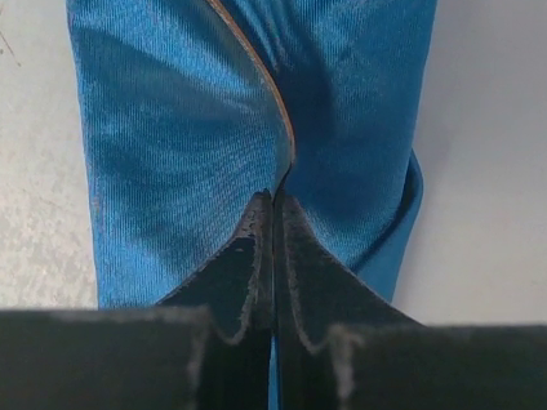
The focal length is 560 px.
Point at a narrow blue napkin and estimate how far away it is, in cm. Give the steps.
Position in the image: (212, 108)
Edge pixels: (79, 87), (420, 76)
Size in pixels = √((420 - 79)² + (87 - 76)²) = 341 px
Actual size ≈ 9.1 cm
Depth = focal length · actual size / size in pixels = 560 · 9.1 / 341 = 14.9 cm
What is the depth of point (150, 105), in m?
0.150
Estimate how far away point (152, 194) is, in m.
0.159
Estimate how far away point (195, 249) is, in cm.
16.3
